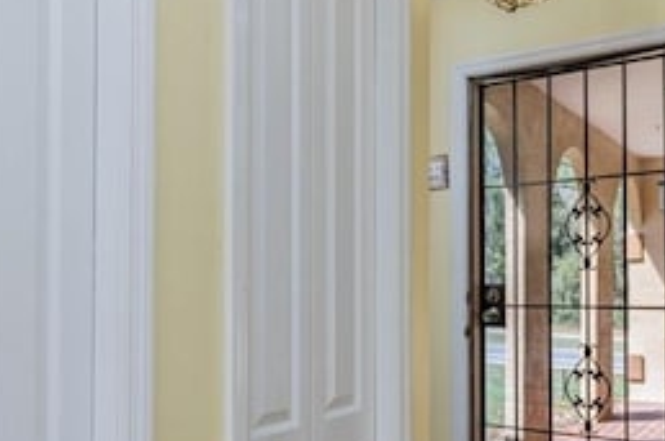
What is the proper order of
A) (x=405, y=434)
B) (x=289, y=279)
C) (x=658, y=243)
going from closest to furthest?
(x=289, y=279)
(x=405, y=434)
(x=658, y=243)

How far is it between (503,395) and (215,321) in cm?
252

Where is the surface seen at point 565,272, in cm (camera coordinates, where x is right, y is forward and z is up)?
(105, 346, -25)

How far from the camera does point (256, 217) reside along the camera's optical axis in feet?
5.17

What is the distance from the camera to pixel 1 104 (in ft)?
3.49

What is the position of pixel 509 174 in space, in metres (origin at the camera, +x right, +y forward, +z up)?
(0.82, 3.60, 0.21)

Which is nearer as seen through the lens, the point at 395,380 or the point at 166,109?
the point at 166,109

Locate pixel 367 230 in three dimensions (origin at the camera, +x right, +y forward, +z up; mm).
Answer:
(83, 1967, -34)

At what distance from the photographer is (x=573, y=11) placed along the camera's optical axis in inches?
134

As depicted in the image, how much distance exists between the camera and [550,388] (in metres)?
3.48

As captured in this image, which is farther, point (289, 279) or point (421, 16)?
point (421, 16)

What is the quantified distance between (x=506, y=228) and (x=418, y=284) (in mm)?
1600

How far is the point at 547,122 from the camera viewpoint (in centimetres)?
351

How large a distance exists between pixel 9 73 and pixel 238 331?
627mm

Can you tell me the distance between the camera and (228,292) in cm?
138

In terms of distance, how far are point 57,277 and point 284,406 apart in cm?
70

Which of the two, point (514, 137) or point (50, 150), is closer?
point (50, 150)

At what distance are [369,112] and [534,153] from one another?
1.74 meters

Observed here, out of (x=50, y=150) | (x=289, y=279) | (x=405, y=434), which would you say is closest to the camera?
(x=50, y=150)

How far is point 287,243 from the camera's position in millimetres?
1660

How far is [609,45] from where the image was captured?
3306mm

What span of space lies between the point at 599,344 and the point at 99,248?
2769mm

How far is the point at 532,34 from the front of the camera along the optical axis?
11.5 ft
